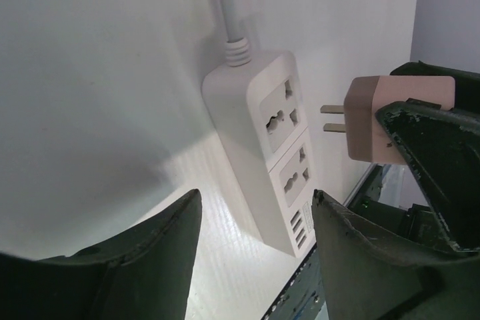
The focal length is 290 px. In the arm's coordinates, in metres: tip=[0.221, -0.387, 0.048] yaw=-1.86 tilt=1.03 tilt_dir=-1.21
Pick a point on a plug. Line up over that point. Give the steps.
Plug: pixel (375, 91)
Going straight down, the gripper lands at: (205, 178)
Error right in the picture ≈ 0.033 m
Error up in the picture ≈ 0.053 m
Picture right, in the arm's axes = (cos(yaw), sin(yaw)) = (cos(-1.86), sin(-1.86)) = (-0.285, -0.958)
Picture up, in the arm's axes = (-sin(yaw), cos(yaw)) = (0.958, -0.285)
Move = error right × picture right + error up × picture up = 0.033 × (-0.285, -0.958) + 0.053 × (0.958, -0.285) = (0.041, -0.047) m
New position = tip + move = (0.221, -0.387) + (0.041, -0.047) = (0.262, -0.434) m
Length of the move = √(0.041² + (-0.047)²) = 0.062 m
Already lined up (within 0.02 m)? 0.062 ≥ 0.02, so no
